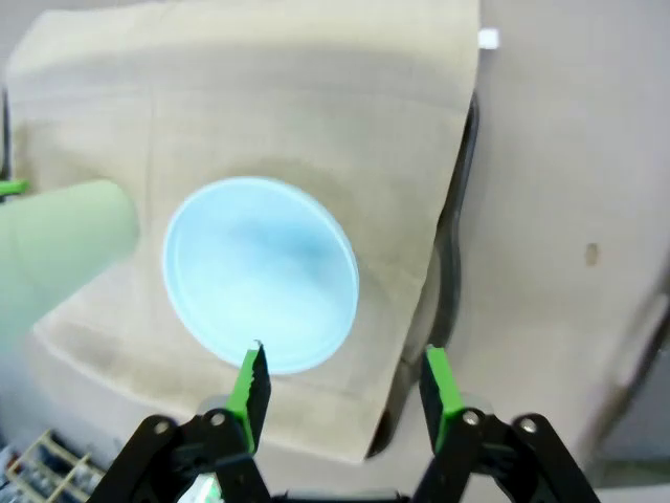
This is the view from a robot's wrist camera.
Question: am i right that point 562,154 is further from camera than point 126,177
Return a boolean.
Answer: false

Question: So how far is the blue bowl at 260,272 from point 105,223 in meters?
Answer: 0.120

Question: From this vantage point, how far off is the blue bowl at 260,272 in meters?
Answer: 0.220

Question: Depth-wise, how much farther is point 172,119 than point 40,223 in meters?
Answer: 0.052

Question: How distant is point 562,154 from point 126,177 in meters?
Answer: 0.295

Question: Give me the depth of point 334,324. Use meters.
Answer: 0.209

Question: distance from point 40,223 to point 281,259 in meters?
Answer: 0.148

